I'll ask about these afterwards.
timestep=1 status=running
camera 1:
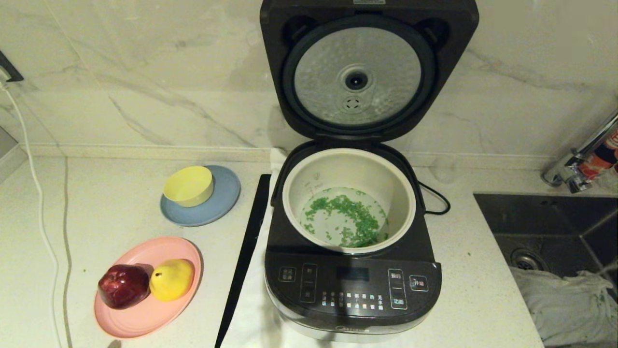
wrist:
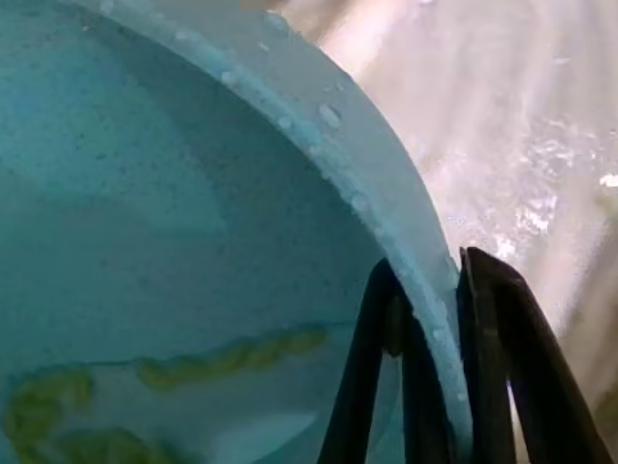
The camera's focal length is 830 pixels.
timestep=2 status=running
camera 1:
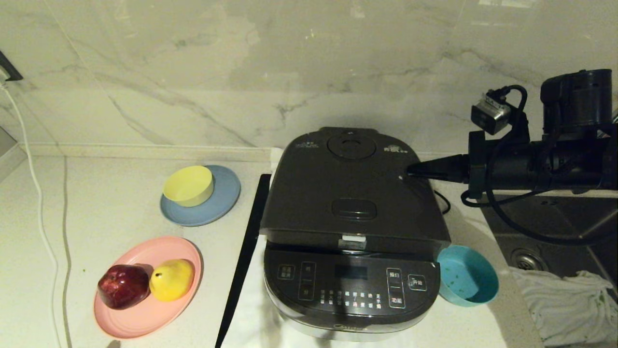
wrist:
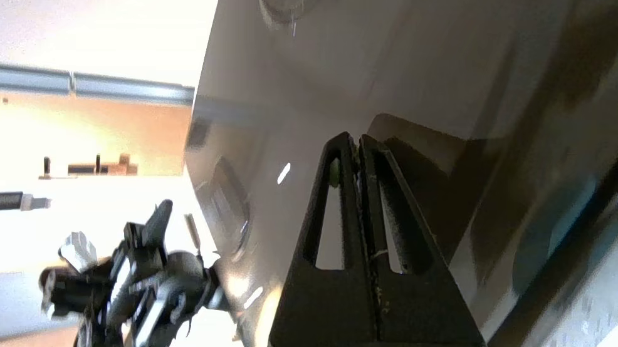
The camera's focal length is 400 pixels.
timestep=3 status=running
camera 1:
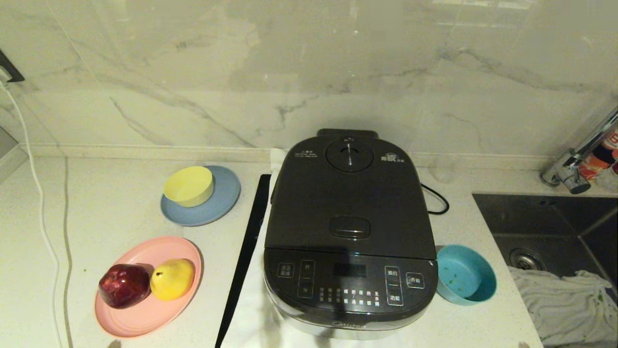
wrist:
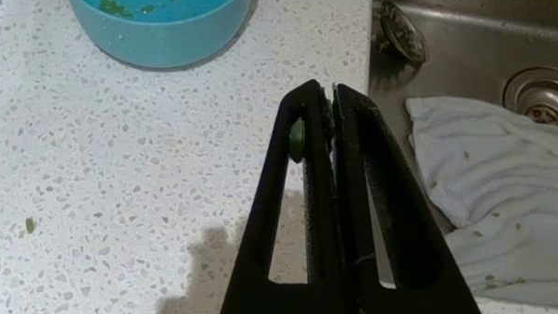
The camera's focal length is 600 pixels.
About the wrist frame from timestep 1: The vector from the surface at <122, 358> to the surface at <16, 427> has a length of 0.03 metres.
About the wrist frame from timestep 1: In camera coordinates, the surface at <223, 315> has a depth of 0.16 metres.
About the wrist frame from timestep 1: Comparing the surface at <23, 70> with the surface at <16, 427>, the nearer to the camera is the surface at <23, 70>.
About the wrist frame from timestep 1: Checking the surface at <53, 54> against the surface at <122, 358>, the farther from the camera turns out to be the surface at <122, 358>.
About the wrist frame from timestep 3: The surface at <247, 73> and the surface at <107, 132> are 0.08 metres apart.
